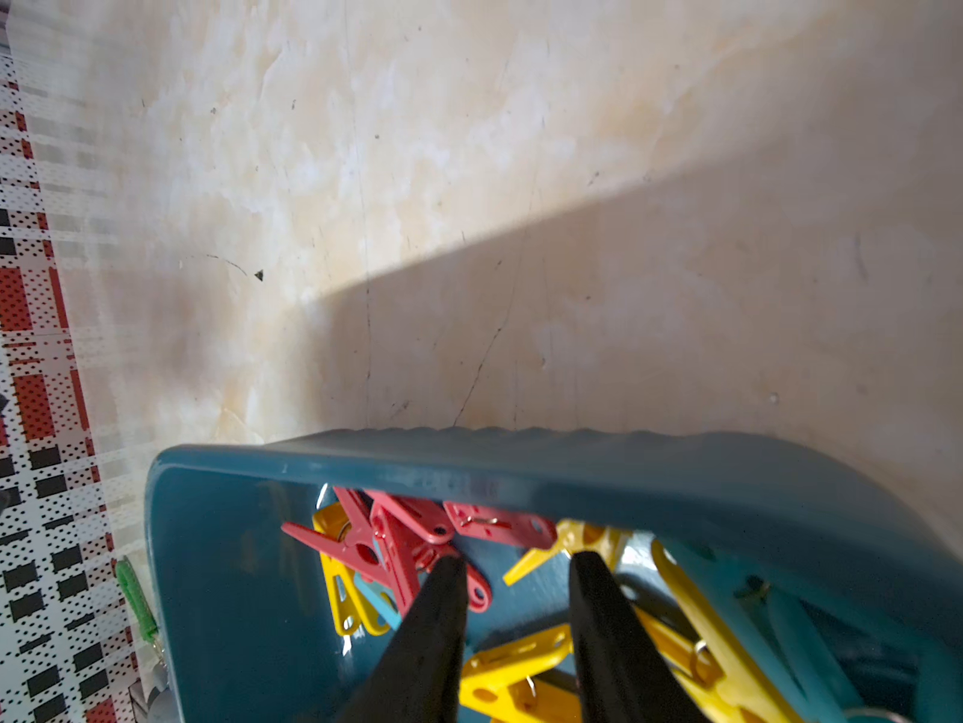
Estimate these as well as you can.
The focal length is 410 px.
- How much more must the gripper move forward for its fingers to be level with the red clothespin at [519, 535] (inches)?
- Approximately 0.9 inches
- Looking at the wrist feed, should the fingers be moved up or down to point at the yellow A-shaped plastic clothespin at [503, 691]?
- Down
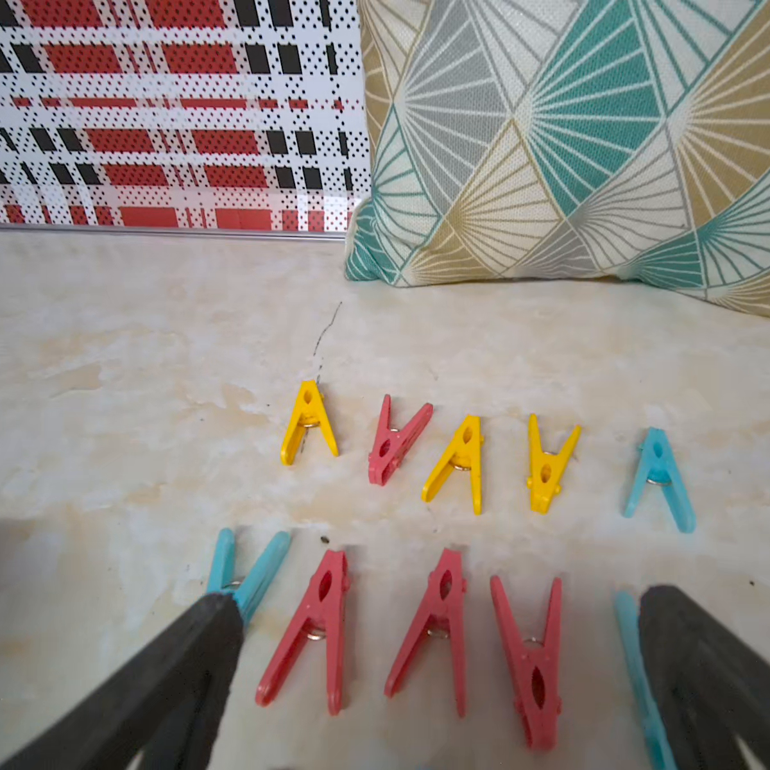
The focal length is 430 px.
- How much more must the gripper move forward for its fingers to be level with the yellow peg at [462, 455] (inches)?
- Approximately 5.1 inches
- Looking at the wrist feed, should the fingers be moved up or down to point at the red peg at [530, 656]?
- Down
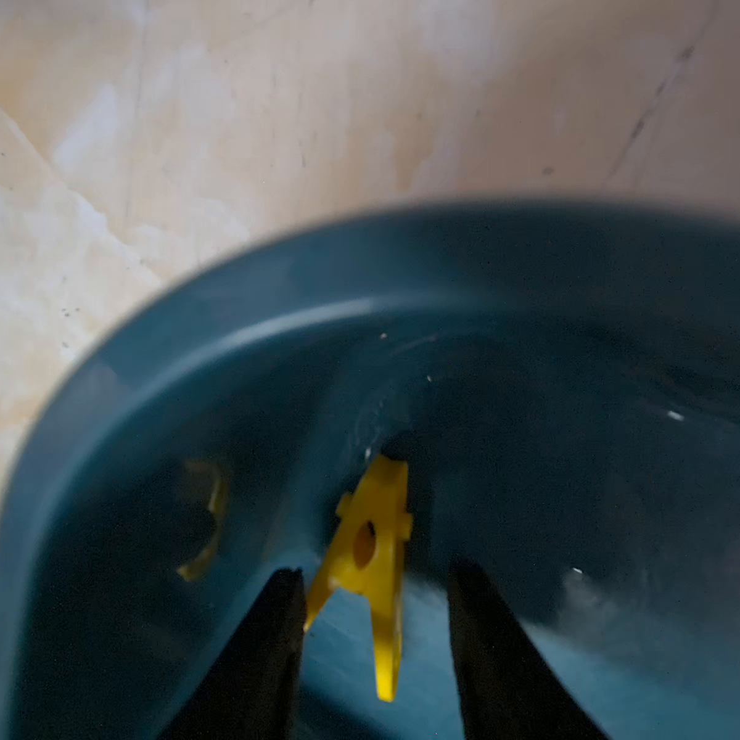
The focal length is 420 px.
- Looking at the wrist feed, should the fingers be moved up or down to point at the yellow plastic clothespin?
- Up
